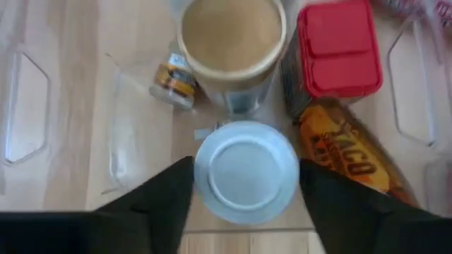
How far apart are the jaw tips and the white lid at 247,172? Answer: 0.011 m away.
